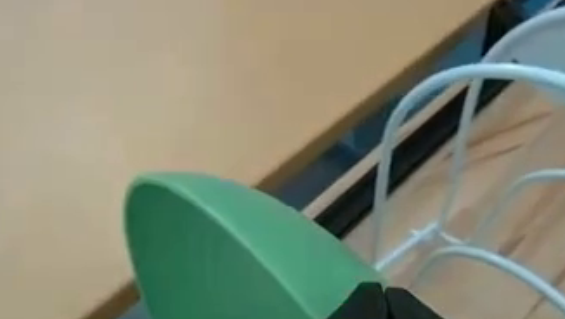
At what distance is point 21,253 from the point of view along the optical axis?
448 mm

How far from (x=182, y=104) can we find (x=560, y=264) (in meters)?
0.371

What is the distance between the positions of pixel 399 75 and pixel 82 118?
31.8cm

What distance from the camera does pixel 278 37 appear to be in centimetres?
64.3

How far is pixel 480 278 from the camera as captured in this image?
0.390 metres

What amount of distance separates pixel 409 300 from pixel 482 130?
0.437 meters

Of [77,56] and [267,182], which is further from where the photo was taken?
[77,56]

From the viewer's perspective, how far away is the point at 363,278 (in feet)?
0.426

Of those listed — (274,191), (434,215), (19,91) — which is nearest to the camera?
(434,215)

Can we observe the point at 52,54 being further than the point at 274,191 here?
Yes

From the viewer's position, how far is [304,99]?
0.559 m

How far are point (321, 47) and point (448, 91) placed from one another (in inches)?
6.06

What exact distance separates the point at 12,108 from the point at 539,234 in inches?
20.16

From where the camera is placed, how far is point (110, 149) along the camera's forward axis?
1.738ft

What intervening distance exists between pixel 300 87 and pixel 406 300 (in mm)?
488

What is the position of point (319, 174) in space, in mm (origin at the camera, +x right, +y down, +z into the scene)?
(34, 14, 503)

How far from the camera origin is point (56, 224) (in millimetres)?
468

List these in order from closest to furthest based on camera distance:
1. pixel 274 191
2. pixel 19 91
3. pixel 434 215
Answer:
pixel 434 215 < pixel 274 191 < pixel 19 91

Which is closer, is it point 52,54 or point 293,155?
point 293,155

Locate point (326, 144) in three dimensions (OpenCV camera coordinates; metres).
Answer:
(0.042, -0.013, 0.527)

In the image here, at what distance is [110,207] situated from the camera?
1.562 feet

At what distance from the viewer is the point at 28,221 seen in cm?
47.3

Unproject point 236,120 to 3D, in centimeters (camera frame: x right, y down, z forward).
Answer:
(-4.3, -3.6, 54.4)
